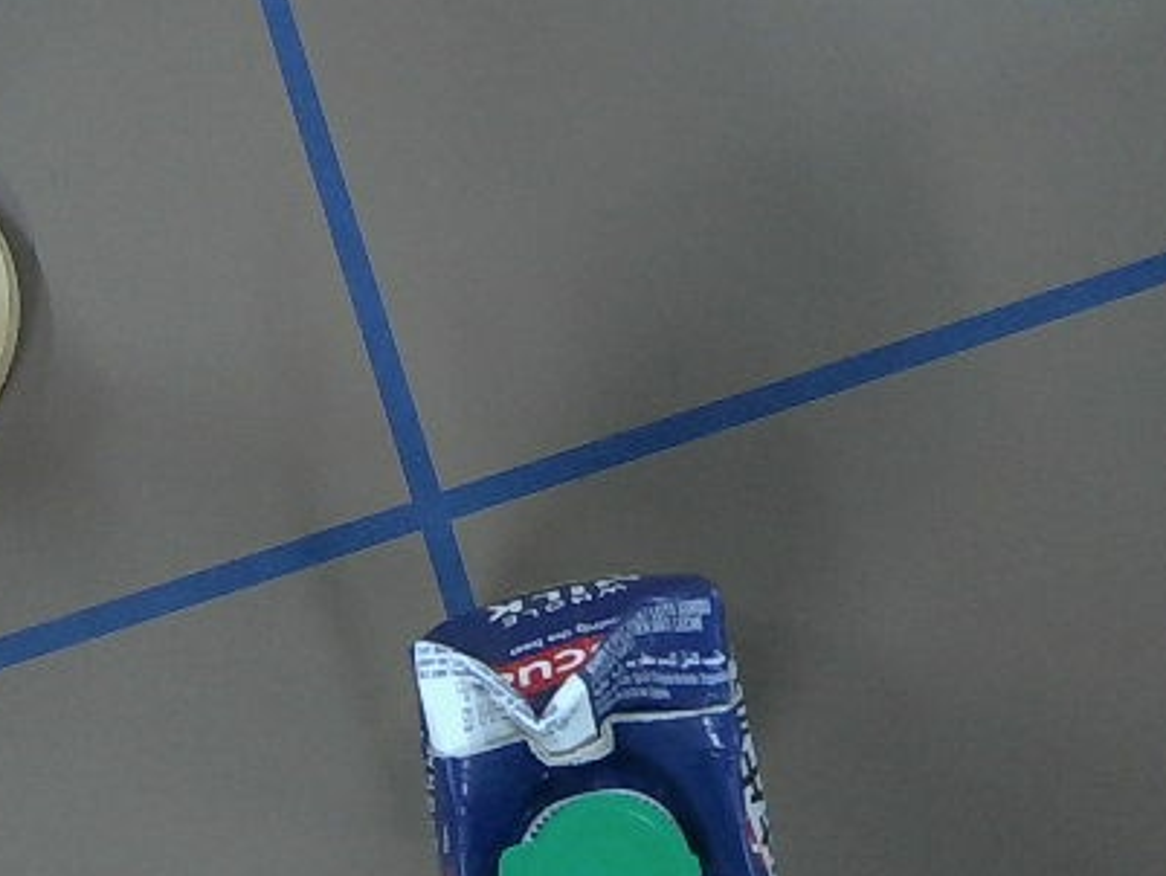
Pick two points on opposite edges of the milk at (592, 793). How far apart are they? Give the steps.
Real size ≈ 6.1 cm
Opposite edges: (433, 806), (762, 780)
Size in the image = sqrt((762 - 433)^2 + (806 - 780)^2) = 330 px
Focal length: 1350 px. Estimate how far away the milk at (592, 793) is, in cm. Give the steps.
Distance from the camera = focal length * real size / size in the image = 1350 * 6.1 / 330 = 25.0 cm
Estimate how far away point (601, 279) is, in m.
0.464
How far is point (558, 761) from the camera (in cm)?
24.7
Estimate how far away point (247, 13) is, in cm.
49.3
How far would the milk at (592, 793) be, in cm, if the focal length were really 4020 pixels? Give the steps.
Distance from the camera = focal length * real size / size in the image = 4020 * 6.1 / 330 = 74.3 cm
